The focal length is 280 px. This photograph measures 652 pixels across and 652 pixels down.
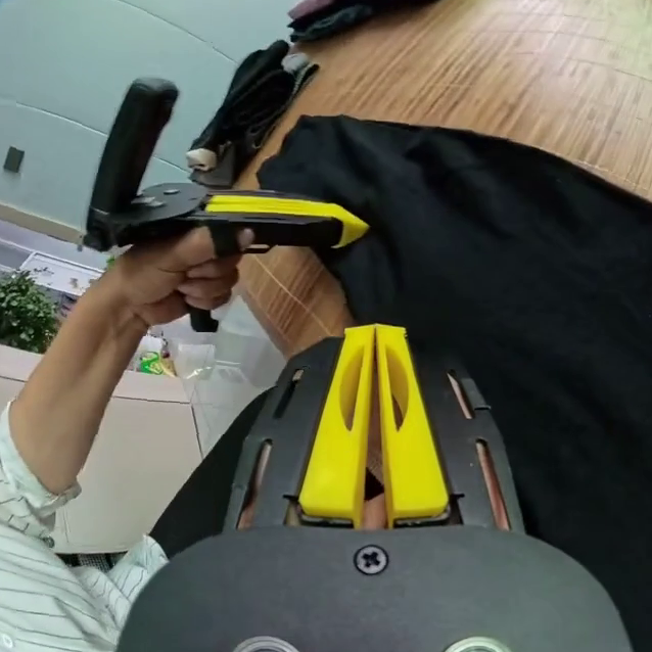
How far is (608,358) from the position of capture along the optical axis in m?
0.107

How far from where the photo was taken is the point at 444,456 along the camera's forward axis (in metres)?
0.064

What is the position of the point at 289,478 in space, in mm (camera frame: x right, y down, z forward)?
(-10, 38, 66)

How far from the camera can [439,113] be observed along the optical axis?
0.250 m

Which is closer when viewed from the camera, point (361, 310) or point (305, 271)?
point (361, 310)

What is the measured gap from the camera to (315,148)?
37.8 centimetres

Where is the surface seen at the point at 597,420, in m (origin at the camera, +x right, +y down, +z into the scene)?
(0.147, 0.051, 0.103)

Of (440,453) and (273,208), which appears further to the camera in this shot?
(273,208)

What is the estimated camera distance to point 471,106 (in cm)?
22.3

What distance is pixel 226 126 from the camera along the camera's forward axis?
1.612 feet

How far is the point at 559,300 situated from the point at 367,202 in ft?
0.643

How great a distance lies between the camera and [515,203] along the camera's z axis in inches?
6.56

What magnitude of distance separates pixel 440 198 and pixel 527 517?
0.791 feet

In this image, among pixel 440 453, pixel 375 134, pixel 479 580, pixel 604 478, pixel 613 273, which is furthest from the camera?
pixel 375 134

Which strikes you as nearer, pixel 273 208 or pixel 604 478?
pixel 604 478

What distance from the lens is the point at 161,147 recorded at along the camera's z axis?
1231mm

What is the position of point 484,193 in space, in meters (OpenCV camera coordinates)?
(0.119, -0.105, 0.185)

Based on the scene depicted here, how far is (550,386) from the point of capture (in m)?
0.127

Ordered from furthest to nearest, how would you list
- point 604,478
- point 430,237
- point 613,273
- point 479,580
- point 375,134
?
point 375,134
point 430,237
point 613,273
point 604,478
point 479,580

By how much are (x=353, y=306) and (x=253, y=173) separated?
46.3 centimetres

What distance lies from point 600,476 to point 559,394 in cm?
5.6

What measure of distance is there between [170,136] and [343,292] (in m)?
1.607
